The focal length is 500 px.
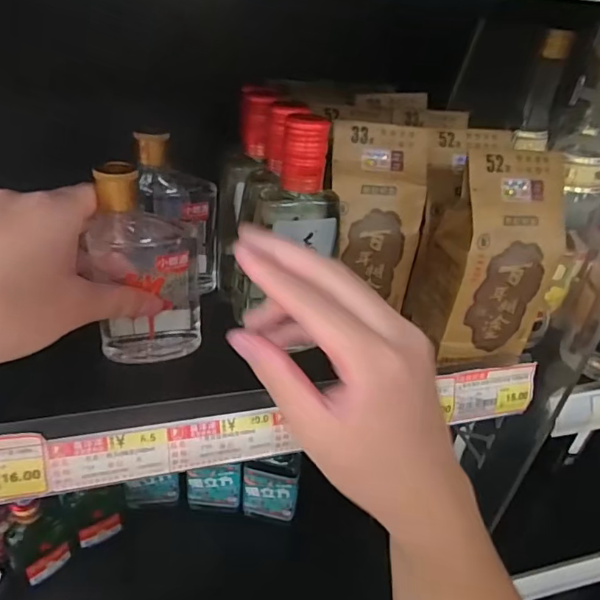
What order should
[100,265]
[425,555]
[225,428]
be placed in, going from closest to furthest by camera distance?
[425,555], [225,428], [100,265]

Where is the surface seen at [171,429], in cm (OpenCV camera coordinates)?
(-7.6, 7.7, 28.2)

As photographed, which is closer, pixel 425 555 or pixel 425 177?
pixel 425 555

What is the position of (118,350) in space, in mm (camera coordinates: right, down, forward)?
(-128, 37, 343)

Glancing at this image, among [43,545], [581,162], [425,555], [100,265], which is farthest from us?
[43,545]

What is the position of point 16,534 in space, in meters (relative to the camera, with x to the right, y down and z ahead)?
(-0.294, 0.243, 0.487)

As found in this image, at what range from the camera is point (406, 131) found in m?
0.36

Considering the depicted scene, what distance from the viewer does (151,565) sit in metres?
0.79

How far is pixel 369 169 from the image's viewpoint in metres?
0.36

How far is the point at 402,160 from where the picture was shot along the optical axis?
14.24 inches

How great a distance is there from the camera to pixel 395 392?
0.21 meters

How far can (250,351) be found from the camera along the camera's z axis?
0.24 metres

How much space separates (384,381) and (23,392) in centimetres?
29.1

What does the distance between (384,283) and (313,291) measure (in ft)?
0.51

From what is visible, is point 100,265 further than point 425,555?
Yes

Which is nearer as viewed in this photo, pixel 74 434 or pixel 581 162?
pixel 74 434

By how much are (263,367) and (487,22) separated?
1.135ft

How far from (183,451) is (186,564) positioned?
0.65m

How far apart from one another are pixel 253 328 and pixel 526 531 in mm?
848

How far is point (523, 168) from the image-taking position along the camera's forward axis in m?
0.33

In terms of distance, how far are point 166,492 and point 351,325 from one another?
0.51 meters

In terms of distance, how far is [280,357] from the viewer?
23.7 cm

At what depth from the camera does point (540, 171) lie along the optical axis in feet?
1.09
